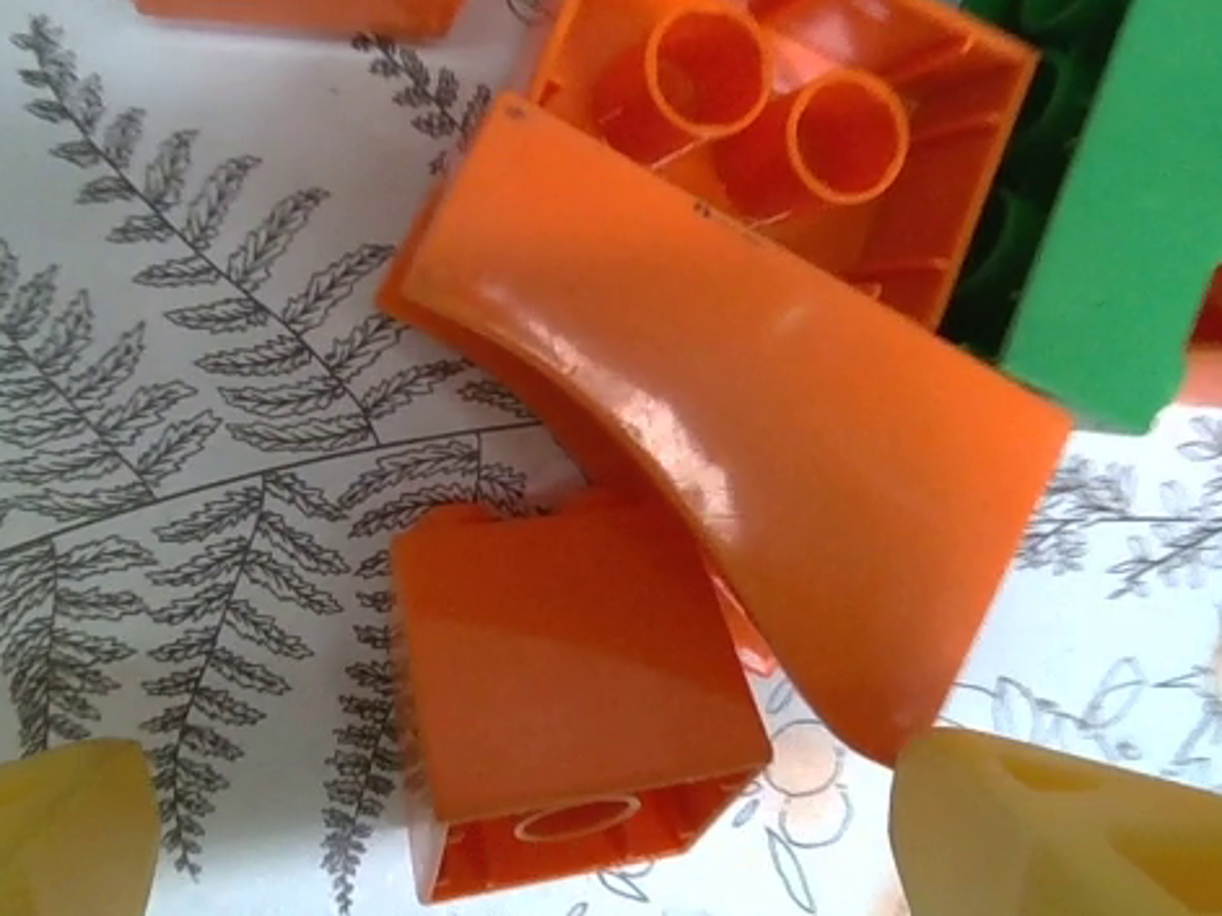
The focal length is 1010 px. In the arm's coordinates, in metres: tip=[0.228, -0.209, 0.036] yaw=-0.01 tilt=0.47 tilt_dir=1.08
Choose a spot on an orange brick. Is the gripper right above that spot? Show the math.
Orange brick: at (564, 691)
Where the gripper would land: (523, 778)
Error right in the picture ≈ 0.003 m
Error up in the picture ≈ 0.008 m
Picture right, in the arm's axes = (cos(yaw), sin(yaw)) = (cos(-0.01), sin(-0.01)) = (1.000, -0.010)
Picture up, in the arm's axes = (-sin(yaw), cos(yaw)) = (0.010, 1.000)
Move = error right × picture right + error up × picture up = 0.003 × (1.000, -0.010) + 0.008 × (0.010, 1.000) = (0.003, 0.008) m
Target = tip + move = (0.228, -0.209) + (0.003, 0.008) = (0.231, -0.201) m
Length of the move = √(0.003² + 0.008²) = 0.009 m
Lined up (within 0.02 m)? 0.009 < 0.02, so yes
